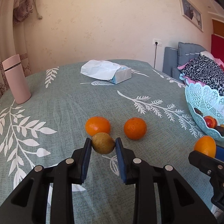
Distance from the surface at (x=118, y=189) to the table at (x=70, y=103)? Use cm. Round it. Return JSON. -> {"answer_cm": 22}
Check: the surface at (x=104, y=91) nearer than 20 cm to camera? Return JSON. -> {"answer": false}
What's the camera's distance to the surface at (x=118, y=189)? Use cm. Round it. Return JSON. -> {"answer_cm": 11}
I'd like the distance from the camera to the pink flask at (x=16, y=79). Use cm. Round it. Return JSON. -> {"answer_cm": 21}
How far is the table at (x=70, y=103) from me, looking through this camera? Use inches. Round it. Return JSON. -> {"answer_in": 10}
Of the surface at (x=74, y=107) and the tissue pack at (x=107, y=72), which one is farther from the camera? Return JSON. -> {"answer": "tissue pack at (x=107, y=72)"}
